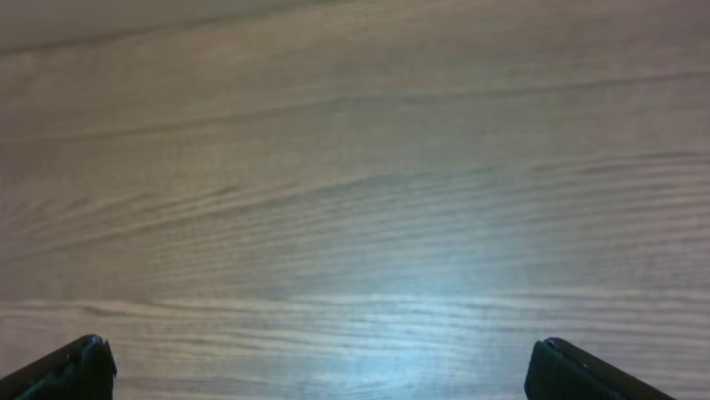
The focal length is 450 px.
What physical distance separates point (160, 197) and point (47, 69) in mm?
312

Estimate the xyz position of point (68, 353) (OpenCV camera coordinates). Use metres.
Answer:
(-0.052, 0.028, 0.077)

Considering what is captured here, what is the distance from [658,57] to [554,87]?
10.1 cm

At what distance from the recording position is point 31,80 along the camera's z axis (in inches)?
23.39

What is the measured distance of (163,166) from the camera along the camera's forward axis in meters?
0.496

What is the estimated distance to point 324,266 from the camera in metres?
0.420

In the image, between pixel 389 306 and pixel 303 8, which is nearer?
pixel 389 306

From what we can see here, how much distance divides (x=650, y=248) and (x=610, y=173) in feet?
0.240

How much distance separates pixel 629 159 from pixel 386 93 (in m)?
0.237

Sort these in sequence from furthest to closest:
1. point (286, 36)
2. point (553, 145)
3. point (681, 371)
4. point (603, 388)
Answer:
point (286, 36)
point (553, 145)
point (681, 371)
point (603, 388)

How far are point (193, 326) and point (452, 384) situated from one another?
0.237 m

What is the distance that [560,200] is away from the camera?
413mm

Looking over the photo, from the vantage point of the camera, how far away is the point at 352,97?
19.49 inches

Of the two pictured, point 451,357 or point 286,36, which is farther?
point 286,36

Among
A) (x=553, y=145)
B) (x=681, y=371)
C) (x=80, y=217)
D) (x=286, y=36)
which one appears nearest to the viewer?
(x=681, y=371)

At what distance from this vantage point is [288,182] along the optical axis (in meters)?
0.462

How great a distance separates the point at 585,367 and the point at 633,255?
35.9 centimetres

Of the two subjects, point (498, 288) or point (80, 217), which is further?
point (80, 217)

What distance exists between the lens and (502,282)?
392mm

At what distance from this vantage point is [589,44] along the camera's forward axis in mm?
476

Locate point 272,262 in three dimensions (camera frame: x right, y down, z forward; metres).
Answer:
(-0.081, 0.060, 0.428)

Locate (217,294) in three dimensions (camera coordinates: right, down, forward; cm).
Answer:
(-13.4, 9.1, 42.3)

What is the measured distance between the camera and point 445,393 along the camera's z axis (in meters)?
0.362
